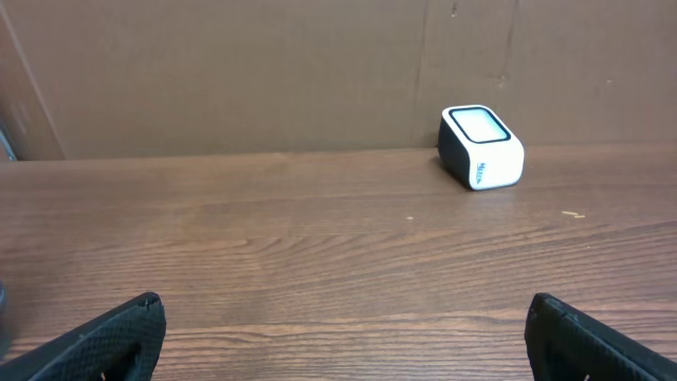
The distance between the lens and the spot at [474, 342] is two hundred eighty-one millimetres.
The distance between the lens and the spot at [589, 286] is three hundred thirty-four millimetres.
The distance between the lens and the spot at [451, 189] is five hundred millimetres.
